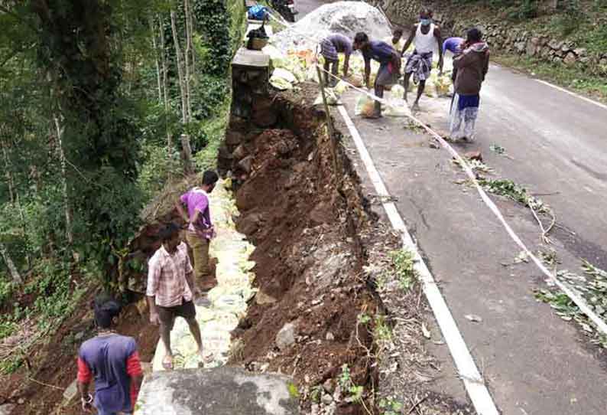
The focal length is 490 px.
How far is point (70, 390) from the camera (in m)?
7.125
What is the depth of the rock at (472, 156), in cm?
726.2
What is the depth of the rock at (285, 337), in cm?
488.7
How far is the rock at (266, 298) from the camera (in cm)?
660.9
